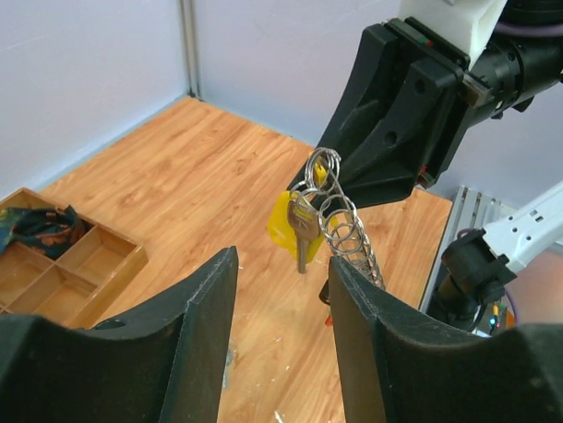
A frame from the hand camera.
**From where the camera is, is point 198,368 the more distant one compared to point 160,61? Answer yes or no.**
No.

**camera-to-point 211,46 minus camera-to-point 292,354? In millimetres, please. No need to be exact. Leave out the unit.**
380

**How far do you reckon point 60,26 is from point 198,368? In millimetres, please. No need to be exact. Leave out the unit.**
744

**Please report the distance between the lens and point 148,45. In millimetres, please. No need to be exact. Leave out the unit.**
812

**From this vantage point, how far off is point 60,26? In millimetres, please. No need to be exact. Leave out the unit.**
626

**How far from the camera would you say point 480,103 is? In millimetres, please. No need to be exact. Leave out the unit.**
185

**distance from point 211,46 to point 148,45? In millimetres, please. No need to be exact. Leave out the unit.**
156

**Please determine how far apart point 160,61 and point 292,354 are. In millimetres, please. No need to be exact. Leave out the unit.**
731

